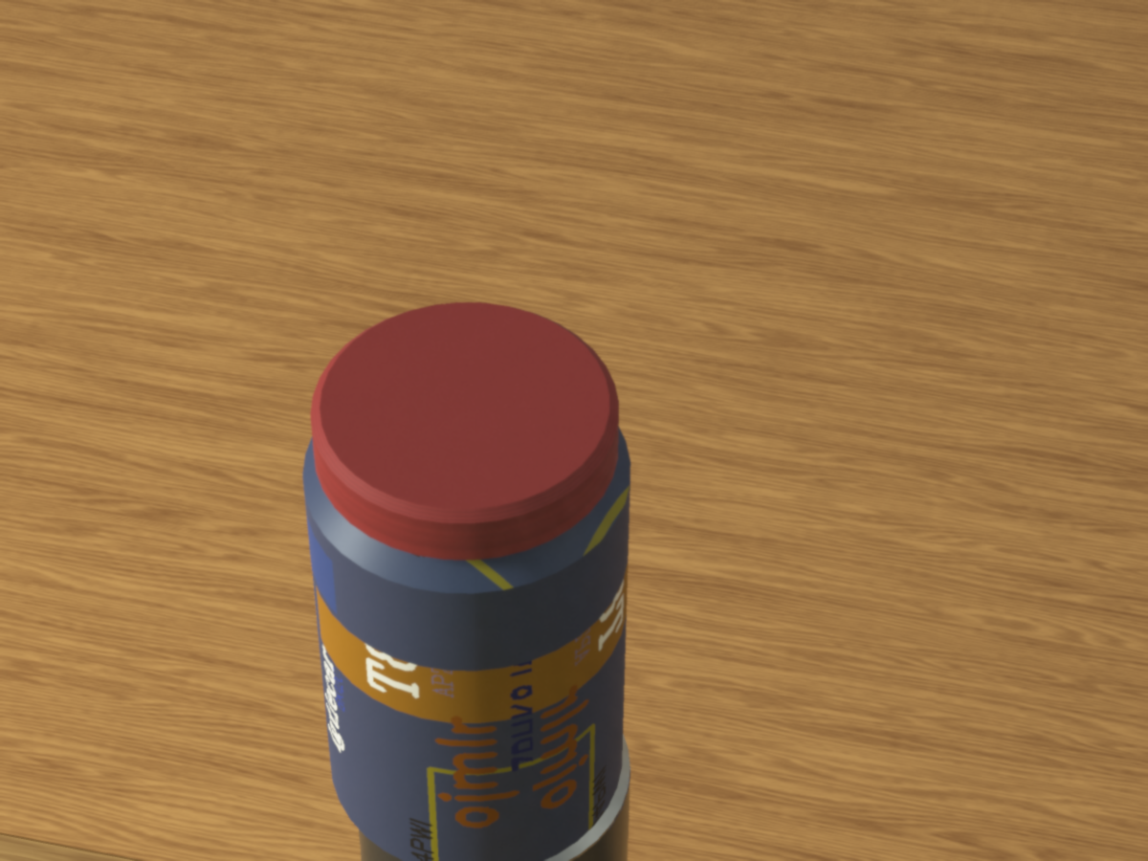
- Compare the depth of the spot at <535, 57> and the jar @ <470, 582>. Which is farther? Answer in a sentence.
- It would be the spot at <535, 57>.
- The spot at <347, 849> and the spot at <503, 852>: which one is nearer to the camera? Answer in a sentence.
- Pretty sure it's the spot at <503, 852>.
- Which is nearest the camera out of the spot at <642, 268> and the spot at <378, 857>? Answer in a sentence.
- The spot at <378, 857> is in front.
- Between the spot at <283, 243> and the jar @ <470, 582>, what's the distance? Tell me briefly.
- About 1.52 m, straight-line.
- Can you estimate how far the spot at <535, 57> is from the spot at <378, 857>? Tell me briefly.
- Estimated: 1.60 m.
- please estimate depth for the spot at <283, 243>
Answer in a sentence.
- It's 2.05 m away.
